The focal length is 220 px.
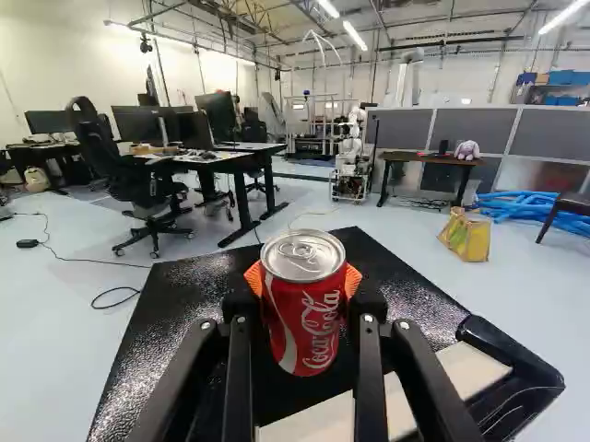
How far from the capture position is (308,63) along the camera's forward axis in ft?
21.08

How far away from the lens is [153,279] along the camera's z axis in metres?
0.40

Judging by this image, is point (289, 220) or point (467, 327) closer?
point (467, 327)

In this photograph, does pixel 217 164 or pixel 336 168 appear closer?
pixel 217 164

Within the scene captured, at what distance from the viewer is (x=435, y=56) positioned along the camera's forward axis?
5.88m

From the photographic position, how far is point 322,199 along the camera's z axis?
10.521ft

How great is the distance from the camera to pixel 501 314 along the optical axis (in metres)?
1.31

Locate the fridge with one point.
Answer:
(175, 318)

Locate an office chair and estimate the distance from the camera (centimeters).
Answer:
(147,184), 169.2 centimeters

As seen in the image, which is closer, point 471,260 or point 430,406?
point 430,406

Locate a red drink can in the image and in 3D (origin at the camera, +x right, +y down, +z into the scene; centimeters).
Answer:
(305, 308), at (0.1, 4.5, 12.8)

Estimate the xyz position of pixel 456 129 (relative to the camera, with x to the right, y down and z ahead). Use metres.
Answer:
(1.932, -1.289, 2.749)

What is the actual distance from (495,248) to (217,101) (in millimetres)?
2979

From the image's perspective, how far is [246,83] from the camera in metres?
6.64

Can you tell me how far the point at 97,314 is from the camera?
4.268ft

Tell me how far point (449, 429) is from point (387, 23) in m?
8.22

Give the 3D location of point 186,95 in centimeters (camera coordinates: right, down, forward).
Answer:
(-305.3, -354.7, 566.4)

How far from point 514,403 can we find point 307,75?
25.995 ft

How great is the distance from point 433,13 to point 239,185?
710.6 cm

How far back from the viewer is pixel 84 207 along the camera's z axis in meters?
2.95
